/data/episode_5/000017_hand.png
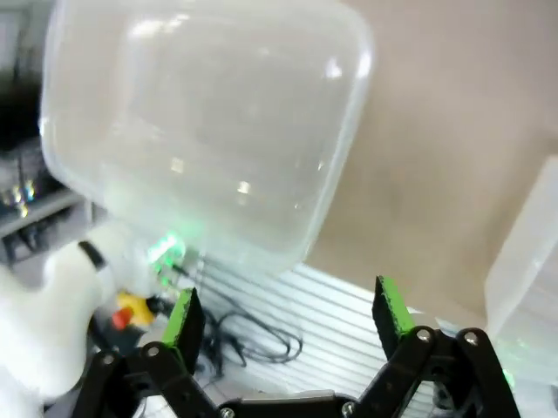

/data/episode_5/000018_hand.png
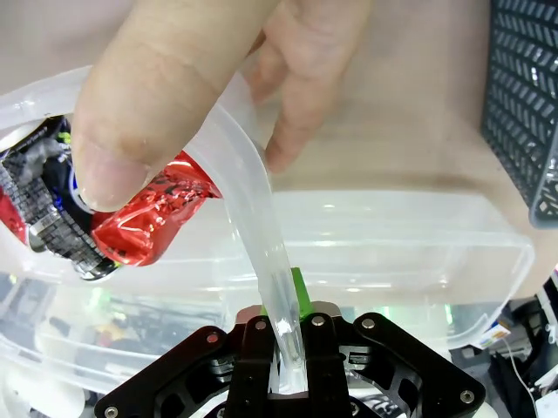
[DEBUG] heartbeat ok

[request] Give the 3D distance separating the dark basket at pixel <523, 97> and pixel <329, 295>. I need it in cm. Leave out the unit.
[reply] 36.0
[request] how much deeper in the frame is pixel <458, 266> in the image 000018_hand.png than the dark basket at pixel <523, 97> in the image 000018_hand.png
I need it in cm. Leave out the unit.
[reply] 20.9
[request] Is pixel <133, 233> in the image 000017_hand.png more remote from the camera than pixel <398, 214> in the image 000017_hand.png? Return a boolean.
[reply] True
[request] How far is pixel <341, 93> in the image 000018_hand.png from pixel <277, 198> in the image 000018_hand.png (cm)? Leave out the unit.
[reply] 13.3
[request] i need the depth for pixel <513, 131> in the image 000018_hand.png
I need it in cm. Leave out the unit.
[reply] 20.7
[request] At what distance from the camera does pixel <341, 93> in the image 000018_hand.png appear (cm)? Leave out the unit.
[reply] 26.5
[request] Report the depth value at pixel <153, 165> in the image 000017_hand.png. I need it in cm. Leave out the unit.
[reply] 37.5
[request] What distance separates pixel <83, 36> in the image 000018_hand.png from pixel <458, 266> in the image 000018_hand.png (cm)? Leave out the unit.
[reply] 53.2
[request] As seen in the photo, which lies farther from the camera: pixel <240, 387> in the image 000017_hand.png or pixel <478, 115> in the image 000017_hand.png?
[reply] pixel <240, 387> in the image 000017_hand.png
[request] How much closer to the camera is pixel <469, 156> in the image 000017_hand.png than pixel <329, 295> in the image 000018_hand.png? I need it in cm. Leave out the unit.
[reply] 19.4
